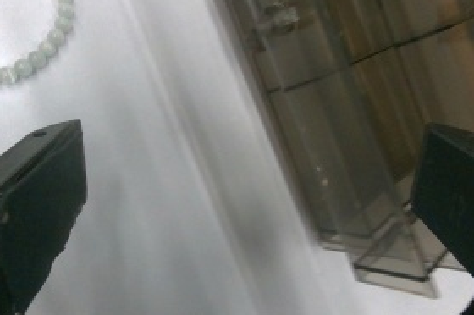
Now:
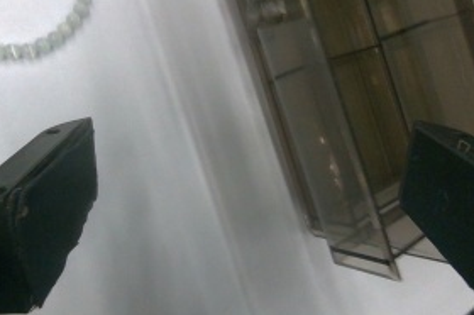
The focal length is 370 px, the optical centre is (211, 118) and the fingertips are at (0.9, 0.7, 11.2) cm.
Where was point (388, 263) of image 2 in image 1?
[422, 279]
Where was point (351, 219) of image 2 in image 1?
[367, 229]
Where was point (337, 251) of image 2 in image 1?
[360, 268]
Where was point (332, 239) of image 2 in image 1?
[354, 255]
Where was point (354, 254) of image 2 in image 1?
[381, 271]
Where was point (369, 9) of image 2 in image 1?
[384, 14]
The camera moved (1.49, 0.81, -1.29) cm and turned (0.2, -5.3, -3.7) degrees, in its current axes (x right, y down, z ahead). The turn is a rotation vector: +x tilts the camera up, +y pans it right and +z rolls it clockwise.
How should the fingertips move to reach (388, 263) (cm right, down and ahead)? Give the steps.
Match in image 1: (422, 279)
Lens distortion: small
With the camera's turn undone = (422, 279) rotated by (-0.2, 5.3, 3.7) degrees = (459, 305)
Shift in x = 459 - 388 = 71 px
Pixels from centre = 459 - 211 = 248 px
Depth = (focal length * move right - pixels from centre * move ahead) / shift = (370 * 1.49 - 248 * (-1.29)) / 71 = (551.3 - (-319.92)) / 71 = 871.22 / 71 = 12.3 cm
Right of the camera = (x - centre x) * depth / focal length = (388 - 211) * 12.3 / 370 = 5.9 cm
Down from the camera = (y - centre y) * depth / focal length = (263 - 118) * 12.3 / 370 = 4.8 cm
Offset = (right, down, depth) - fingertips = (5.9, 4.8, 12.3) - (0.9, 0.7, 11.2) = (5.0, 4.1, 1.1) cm
Would the fingertips close on that exact spot? no
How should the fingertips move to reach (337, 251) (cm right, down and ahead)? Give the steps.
Match in image 1: (360, 268)
Lens distortion: small
With the camera's turn undone = (360, 268) rotated by (-0.2, 5.3, 3.7) degrees = (391, 287)
Shift in x = 391 - 337 = 54 px
Pixels from centre = 391 - 211 = 180 px
Depth = (focal length * move right - pixels from centre * move ahead) / shift = (370 * 1.49 - 180 * (-1.29)) / 54 = (551.3 - (-232.2)) / 54 = 783.5 / 54 = 14.5 cm
Right of the camera = (x - centre x) * depth / focal length = (337 - 211) * 14.5 / 370 = 4.9 cm
Down from the camera = (y - centre y) * depth / focal length = (251 - 118) * 14.5 / 370 = 5.2 cm
Offset = (right, down, depth) - fingertips = (4.9, 5.2, 14.5) - (0.9, 0.7, 11.2) = (4.0, 4.5, 3.3) cm
Would the fingertips close on that exact spot? no
